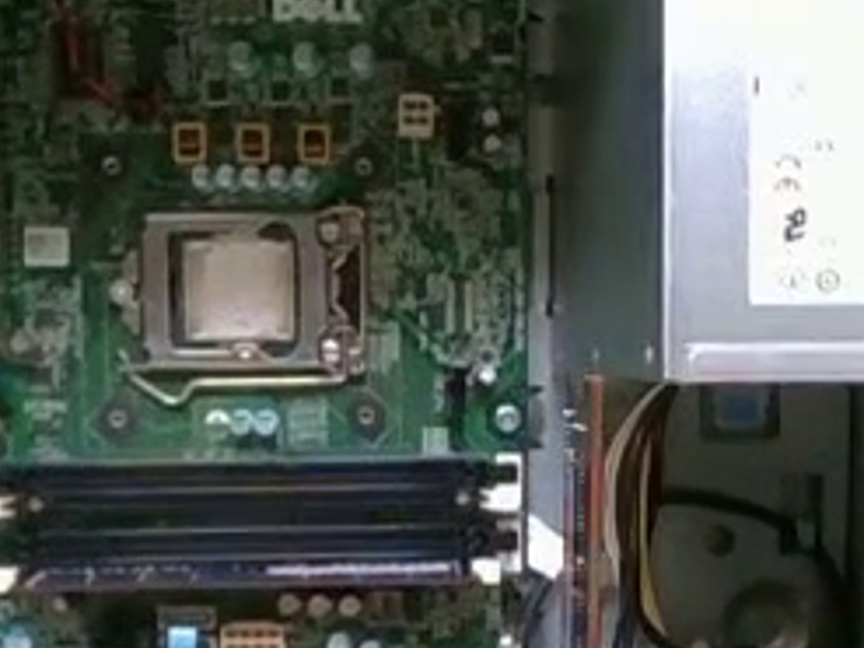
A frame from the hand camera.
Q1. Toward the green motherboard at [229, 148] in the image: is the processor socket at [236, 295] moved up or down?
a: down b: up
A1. b: up

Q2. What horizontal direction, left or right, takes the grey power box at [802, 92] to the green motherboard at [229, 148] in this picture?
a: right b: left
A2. b: left

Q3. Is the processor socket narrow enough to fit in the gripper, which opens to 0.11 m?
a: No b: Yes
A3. b: Yes

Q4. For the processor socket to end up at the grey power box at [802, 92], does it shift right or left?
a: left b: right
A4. b: right

